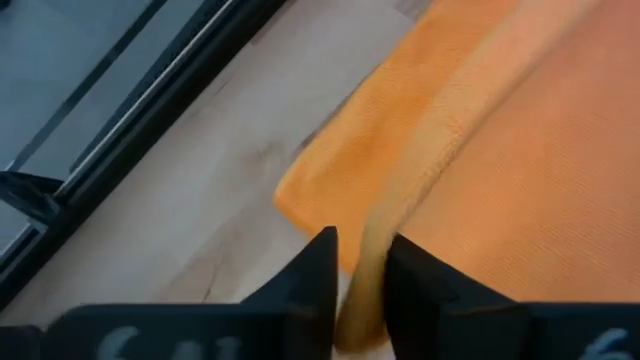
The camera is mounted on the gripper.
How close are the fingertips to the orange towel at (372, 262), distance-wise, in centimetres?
Close to 2.4 centimetres.
